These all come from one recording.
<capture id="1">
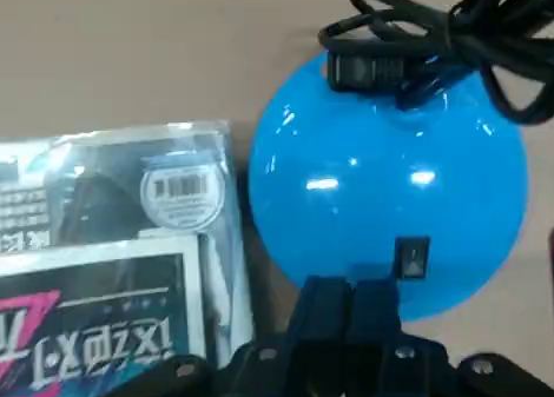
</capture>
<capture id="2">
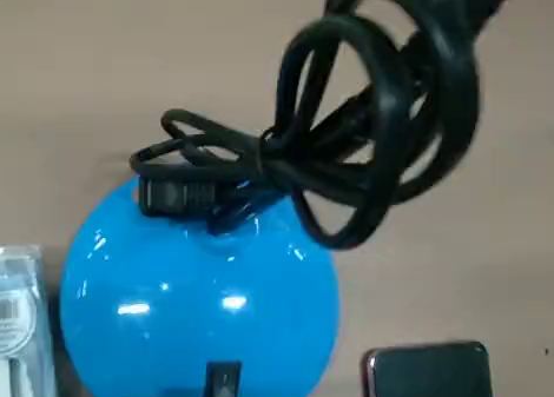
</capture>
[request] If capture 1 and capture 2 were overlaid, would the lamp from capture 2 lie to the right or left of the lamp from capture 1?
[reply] left
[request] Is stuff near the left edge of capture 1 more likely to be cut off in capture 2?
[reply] yes
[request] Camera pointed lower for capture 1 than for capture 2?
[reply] yes
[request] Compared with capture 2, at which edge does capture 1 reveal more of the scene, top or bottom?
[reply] bottom
